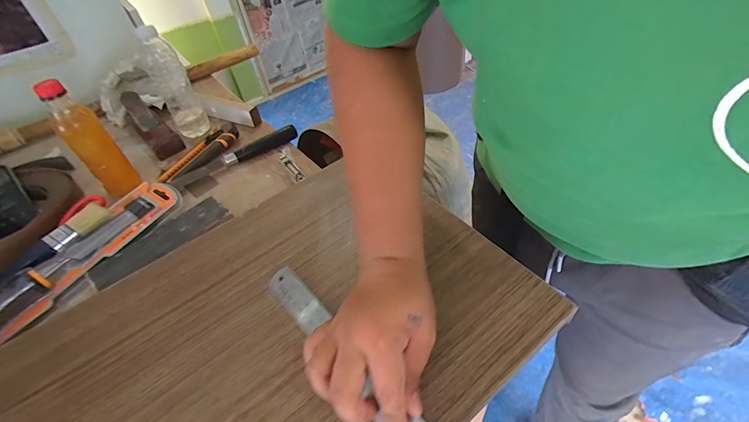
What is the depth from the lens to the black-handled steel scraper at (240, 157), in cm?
59.6
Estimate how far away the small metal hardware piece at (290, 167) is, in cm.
55.3
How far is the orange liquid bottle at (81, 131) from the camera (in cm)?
53.2
